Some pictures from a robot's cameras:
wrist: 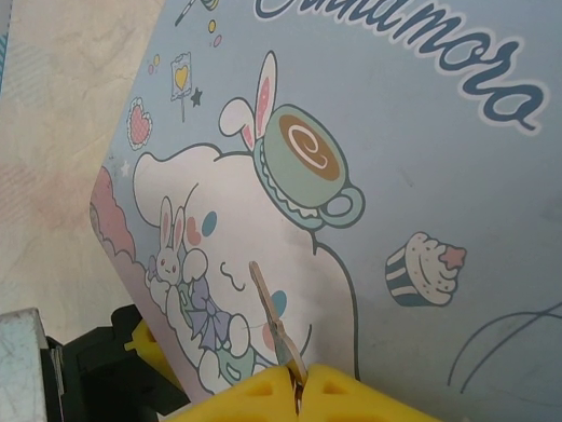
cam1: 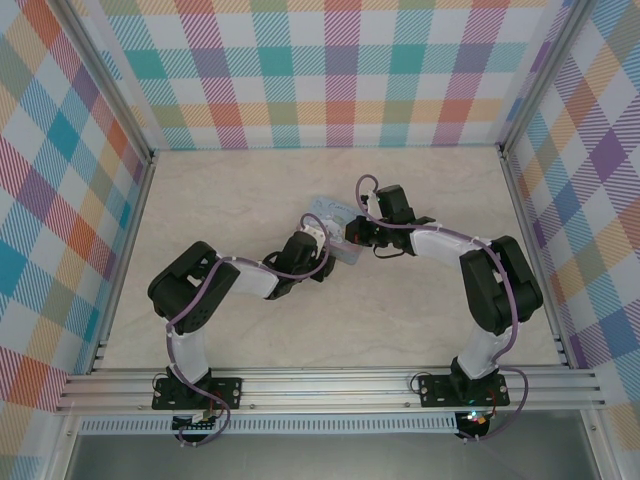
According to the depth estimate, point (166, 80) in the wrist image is 148 millimetres from the camera.
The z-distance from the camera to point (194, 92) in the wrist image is 135 millimetres.
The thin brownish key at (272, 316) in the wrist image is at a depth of 100 millimetres.
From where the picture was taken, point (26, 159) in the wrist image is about 461 millimetres away.
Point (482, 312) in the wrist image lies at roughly 72 millimetres from the camera.
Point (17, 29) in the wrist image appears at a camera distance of 521 millimetres.
